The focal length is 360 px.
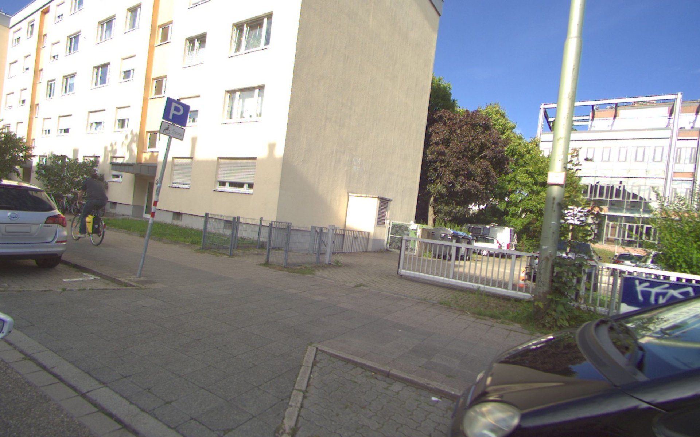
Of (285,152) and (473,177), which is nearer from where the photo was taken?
(285,152)

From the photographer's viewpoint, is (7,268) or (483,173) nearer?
(7,268)

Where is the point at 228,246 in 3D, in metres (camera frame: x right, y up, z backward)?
(-3.57, -0.50, -10.42)

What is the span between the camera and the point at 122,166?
58.1 ft

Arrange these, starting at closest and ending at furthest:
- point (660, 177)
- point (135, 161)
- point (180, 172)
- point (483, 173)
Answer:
point (180, 172), point (135, 161), point (483, 173), point (660, 177)

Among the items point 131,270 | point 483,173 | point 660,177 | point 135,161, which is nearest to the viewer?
point 131,270

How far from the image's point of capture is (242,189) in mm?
14613

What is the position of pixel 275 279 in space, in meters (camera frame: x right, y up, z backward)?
(-1.65, -1.07, -7.84)

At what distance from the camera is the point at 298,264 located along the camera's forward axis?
1018 centimetres

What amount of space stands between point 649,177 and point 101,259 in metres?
44.9

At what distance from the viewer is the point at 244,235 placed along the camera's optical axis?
1423 centimetres

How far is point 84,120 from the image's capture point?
76.0 feet

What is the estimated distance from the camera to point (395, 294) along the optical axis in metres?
7.67

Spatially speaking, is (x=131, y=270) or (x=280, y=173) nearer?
(x=131, y=270)

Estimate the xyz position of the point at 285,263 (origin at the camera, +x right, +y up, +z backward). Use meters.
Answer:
(-1.72, -0.87, -9.32)

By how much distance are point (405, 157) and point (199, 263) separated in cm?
1515

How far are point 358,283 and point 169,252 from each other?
541 centimetres

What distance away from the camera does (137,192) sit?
19337 mm

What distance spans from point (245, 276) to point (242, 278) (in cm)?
23

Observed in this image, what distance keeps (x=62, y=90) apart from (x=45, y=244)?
1064 inches

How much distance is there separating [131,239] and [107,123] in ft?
44.0

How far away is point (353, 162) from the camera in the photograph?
55.4 ft

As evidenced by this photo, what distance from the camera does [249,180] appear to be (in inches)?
567
